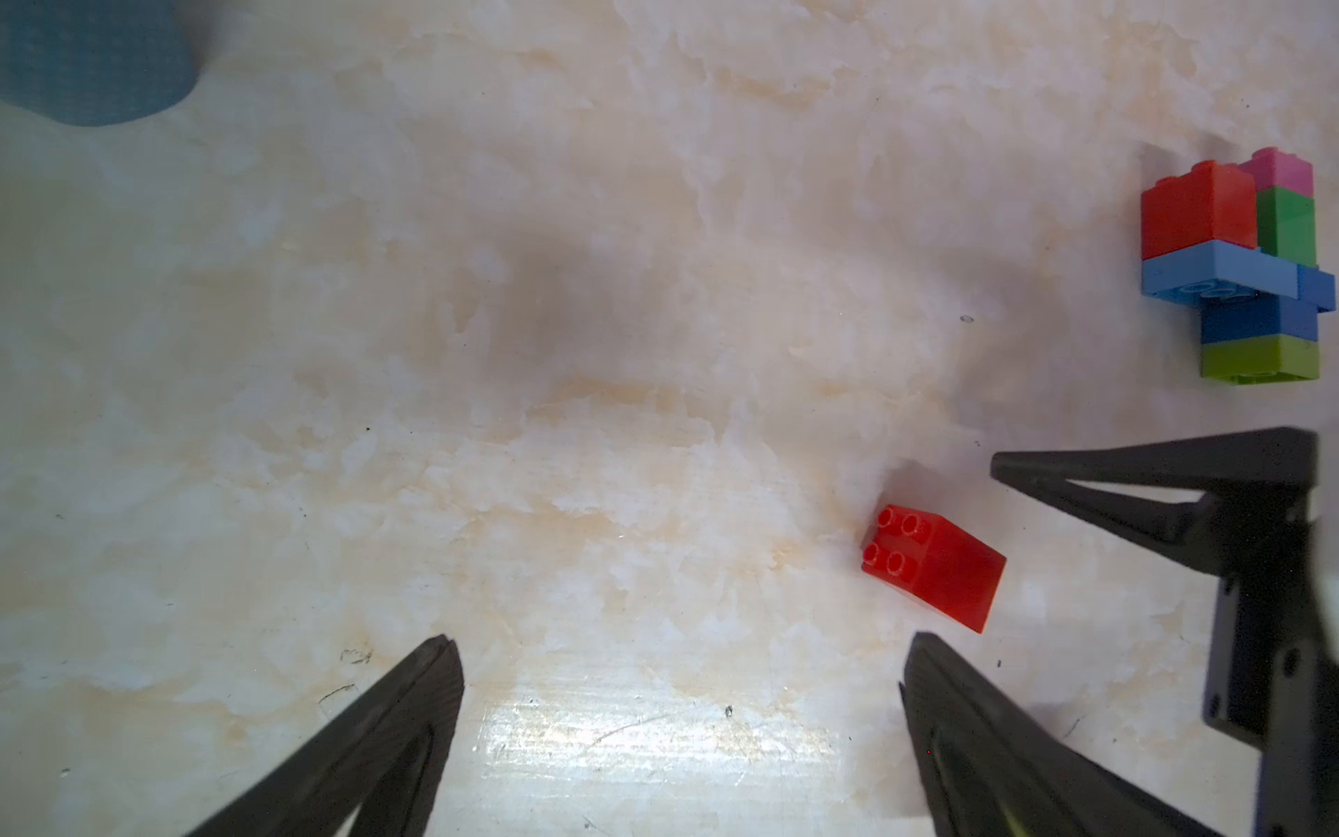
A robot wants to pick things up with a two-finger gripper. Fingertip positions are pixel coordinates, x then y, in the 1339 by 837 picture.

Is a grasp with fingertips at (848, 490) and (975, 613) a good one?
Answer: Yes

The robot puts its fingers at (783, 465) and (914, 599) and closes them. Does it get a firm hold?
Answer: No

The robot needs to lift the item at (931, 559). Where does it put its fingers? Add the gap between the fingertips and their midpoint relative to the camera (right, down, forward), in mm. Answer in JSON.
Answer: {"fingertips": [[891, 628], [948, 498]], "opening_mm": 62, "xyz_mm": [112, 69, 214]}

